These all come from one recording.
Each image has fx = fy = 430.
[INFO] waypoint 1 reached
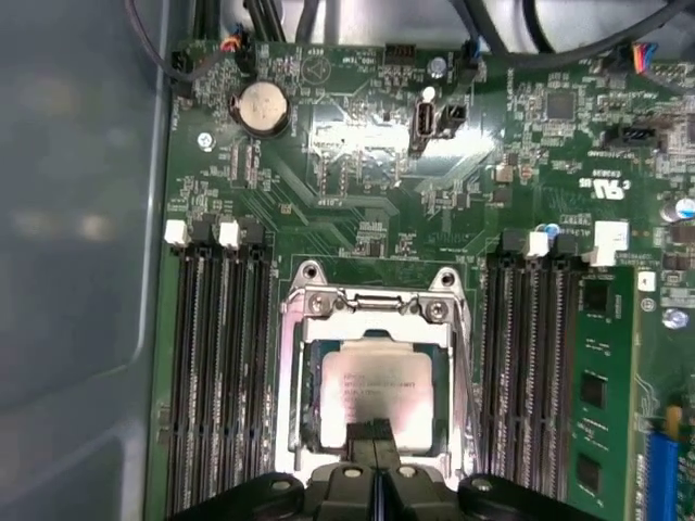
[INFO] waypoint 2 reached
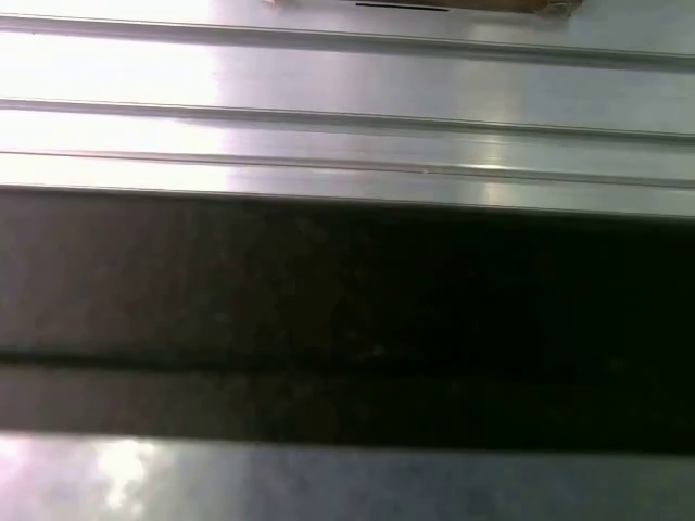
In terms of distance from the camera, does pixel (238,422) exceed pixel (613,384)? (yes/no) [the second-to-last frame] yes
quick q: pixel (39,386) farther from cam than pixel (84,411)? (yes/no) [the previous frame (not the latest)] no
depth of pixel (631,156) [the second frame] The range from the camera to pixel (631,156) is 207mm.
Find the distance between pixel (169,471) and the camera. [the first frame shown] The photo places pixel (169,471) at a depth of 172mm.
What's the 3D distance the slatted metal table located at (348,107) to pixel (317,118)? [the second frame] The slatted metal table located at (348,107) and pixel (317,118) sit about 15mm from each other.
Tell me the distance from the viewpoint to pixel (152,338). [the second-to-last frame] Measured from the camera, pixel (152,338) is 174mm away.
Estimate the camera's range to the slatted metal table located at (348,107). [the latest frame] The photo places the slatted metal table located at (348,107) at a depth of 202mm.
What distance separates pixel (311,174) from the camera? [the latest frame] Along the camera's viewing axis, pixel (311,174) is 203mm out.
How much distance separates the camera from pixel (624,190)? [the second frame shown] From the lens, pixel (624,190) is about 207mm away.
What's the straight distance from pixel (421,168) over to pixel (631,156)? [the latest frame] Going straight from pixel (421,168) to pixel (631,156) covers 103mm.
